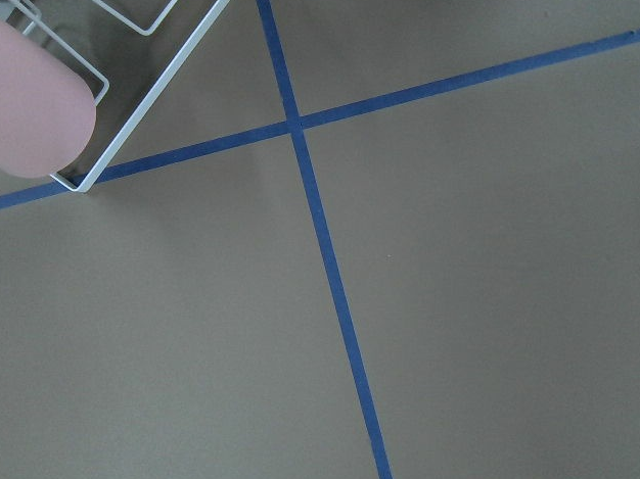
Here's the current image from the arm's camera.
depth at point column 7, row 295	36.9 cm
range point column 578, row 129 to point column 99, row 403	42.7 cm
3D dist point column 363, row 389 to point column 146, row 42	31.4 cm
